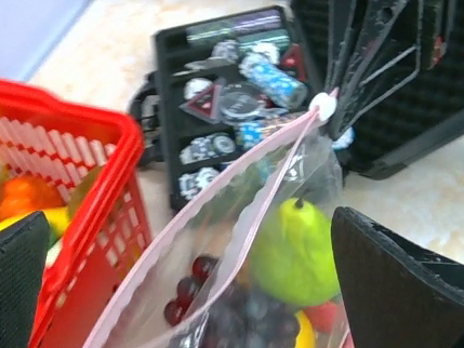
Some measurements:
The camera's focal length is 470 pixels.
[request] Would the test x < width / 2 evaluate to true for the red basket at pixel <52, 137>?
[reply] yes
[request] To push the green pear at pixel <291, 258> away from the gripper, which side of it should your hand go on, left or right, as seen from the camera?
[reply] left
